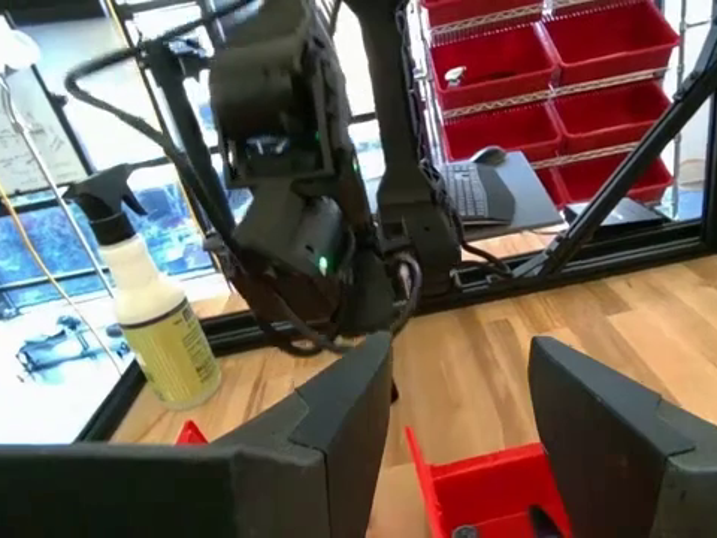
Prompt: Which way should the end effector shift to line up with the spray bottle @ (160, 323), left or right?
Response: Should be left.

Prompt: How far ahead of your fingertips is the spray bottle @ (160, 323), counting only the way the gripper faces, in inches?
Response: Around 13.0 inches to go.

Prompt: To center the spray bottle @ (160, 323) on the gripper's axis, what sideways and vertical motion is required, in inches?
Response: Shift 10.4 inches left and 6.0 inches down.

